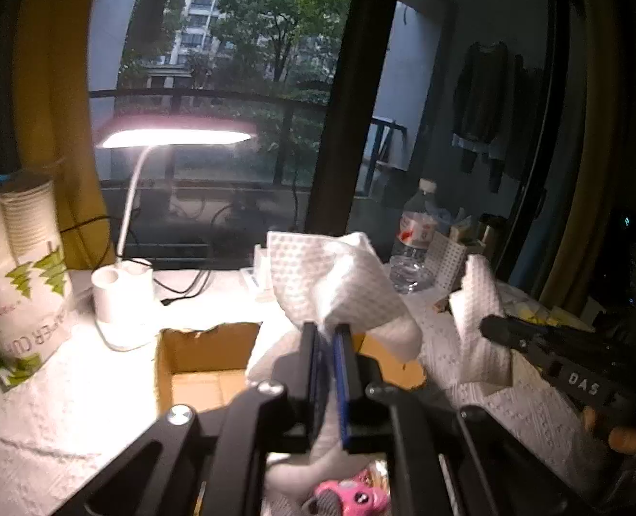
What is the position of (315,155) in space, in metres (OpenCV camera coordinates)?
(-0.005, -0.220, 0.609)

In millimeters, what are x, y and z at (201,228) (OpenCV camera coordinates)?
(-236, -60, 561)

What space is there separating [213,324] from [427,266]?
18.38 inches

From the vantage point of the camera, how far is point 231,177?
1.818 feet

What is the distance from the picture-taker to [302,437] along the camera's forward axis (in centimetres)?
6.9

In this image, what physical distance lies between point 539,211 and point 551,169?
0.623ft

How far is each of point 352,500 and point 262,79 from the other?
638 mm

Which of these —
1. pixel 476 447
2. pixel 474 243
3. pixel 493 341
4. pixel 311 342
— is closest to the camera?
pixel 476 447

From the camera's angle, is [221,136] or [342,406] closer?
[342,406]

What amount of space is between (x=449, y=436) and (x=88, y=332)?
16.61 inches

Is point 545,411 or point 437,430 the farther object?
point 545,411

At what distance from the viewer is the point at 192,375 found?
0.969 ft

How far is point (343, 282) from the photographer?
118 millimetres

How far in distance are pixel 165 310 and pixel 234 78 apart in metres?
0.426

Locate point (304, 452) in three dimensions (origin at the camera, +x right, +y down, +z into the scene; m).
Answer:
(-0.004, 0.054, 0.069)

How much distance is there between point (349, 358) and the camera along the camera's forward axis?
95 mm

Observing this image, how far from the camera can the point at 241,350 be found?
31.5 centimetres

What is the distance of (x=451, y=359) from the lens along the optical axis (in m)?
0.405

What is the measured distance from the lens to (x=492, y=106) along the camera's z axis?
1.196 meters

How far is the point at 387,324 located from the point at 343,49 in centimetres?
57.5

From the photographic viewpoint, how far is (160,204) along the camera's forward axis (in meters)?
0.498

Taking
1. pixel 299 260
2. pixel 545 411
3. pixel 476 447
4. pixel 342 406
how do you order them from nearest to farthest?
pixel 476 447 → pixel 342 406 → pixel 299 260 → pixel 545 411
